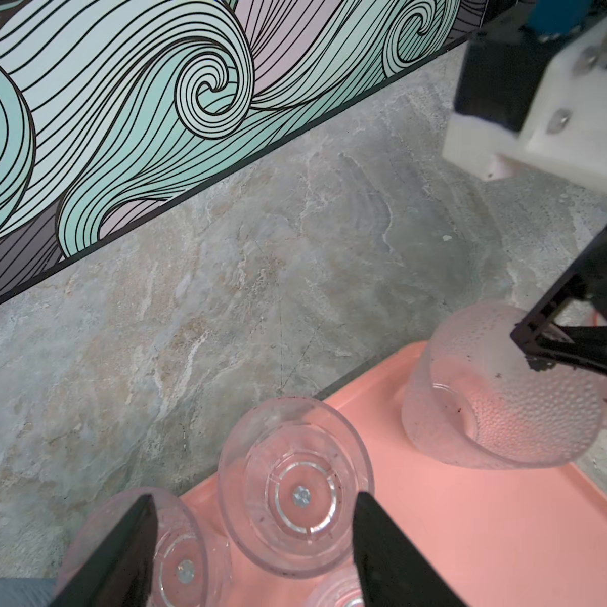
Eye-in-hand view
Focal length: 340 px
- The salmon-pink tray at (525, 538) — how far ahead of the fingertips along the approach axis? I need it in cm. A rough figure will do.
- The salmon-pink tray at (525, 538) is 7 centimetres ahead.
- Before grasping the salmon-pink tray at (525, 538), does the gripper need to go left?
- no
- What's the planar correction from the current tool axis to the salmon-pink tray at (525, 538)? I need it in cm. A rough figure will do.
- Move 18 centimetres to the right and 14 centimetres down.
